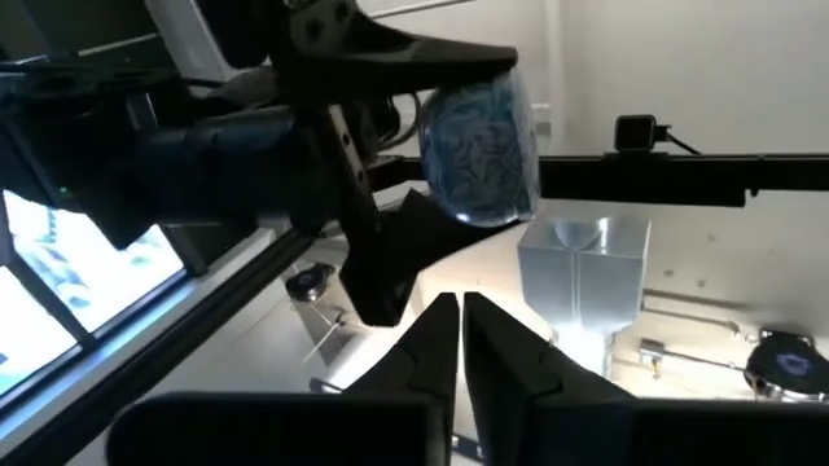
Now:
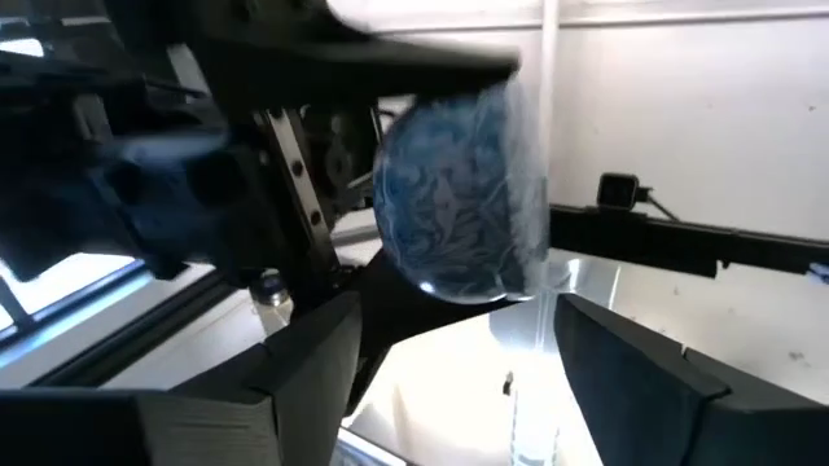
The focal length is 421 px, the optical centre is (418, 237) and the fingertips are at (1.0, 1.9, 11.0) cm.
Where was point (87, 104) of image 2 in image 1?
[137, 102]
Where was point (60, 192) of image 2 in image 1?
[141, 173]
